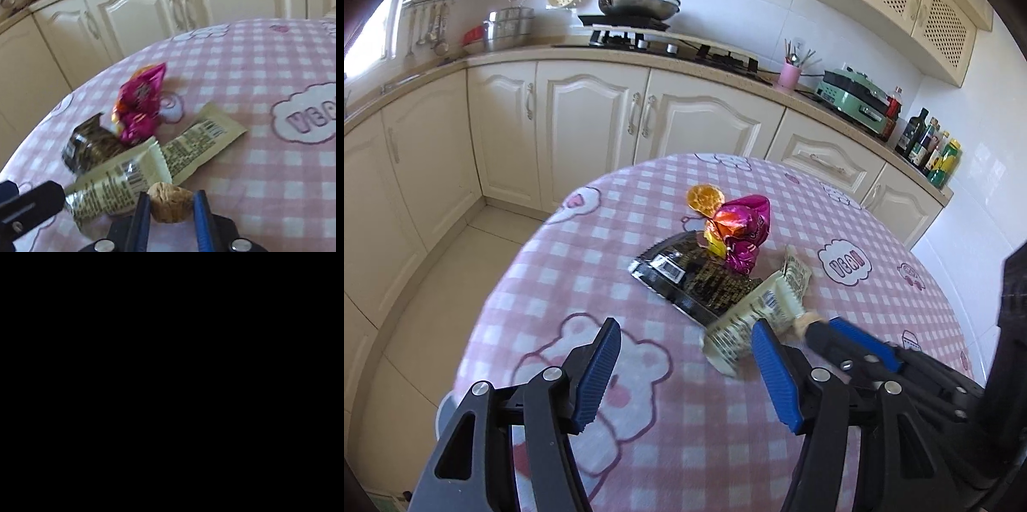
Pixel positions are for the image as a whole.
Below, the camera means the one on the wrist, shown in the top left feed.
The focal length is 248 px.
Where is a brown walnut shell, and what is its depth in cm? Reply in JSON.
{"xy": [170, 207], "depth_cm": 12.3}
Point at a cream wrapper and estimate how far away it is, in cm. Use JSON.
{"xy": [119, 189], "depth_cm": 14.2}
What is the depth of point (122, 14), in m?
0.852
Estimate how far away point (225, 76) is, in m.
0.227
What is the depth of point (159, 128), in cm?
20.0
